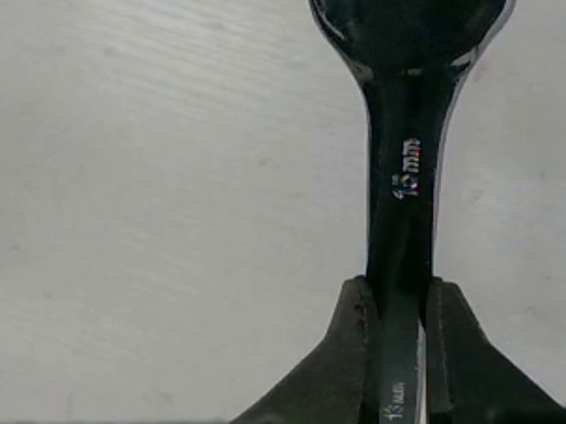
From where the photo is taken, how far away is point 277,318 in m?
0.251

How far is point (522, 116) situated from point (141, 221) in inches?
5.00

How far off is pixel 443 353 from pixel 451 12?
0.185 ft

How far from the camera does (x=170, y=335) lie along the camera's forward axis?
0.876ft

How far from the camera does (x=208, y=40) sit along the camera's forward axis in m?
0.218

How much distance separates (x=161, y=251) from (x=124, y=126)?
4.3 cm

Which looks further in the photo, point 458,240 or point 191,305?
point 191,305

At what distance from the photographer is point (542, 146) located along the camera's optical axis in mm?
200

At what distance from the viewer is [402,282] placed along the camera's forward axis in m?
0.134

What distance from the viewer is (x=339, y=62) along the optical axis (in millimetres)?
209

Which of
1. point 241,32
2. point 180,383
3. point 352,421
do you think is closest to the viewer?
point 352,421

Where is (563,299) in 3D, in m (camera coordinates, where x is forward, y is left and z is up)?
(0.217, -0.086, -0.027)

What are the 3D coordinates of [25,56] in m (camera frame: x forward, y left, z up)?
(0.238, 0.077, 0.048)

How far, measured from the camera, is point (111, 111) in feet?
0.778

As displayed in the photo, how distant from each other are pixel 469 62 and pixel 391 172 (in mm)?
23

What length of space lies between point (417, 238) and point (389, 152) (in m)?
0.017

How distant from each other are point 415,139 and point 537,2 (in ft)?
0.281

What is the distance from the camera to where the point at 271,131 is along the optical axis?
224 mm

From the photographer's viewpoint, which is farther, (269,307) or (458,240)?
(269,307)

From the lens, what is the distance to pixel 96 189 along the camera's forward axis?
0.251 metres

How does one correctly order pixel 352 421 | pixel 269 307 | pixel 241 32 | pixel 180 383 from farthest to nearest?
1. pixel 180 383
2. pixel 269 307
3. pixel 241 32
4. pixel 352 421

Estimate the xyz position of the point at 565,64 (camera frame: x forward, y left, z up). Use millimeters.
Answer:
(189, -76, 40)
